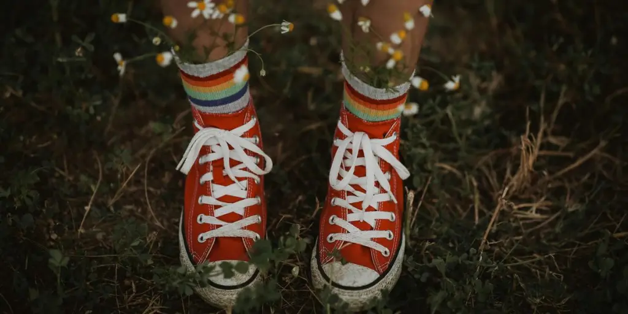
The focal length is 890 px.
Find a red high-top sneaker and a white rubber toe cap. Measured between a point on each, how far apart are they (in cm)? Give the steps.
Red high-top sneaker: at (224, 199), depth ~ 109.8 cm
White rubber toe cap: at (349, 273), depth ~ 105.4 cm
Difference across the image ~ 17.5 cm
Depth difference = 109.8 - 105.4 = 4.4 cm
Distance = sqrt(difference across the image**2 + depth difference**2) = sqrt(17.5**2 + 4.4**2) = 18.0 cm
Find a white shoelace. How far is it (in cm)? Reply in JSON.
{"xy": [365, 184], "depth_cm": 108.5}
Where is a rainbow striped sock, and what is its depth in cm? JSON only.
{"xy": [216, 84], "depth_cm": 100.9}
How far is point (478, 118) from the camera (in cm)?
130.9
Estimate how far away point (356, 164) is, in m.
1.089
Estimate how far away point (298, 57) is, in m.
1.376
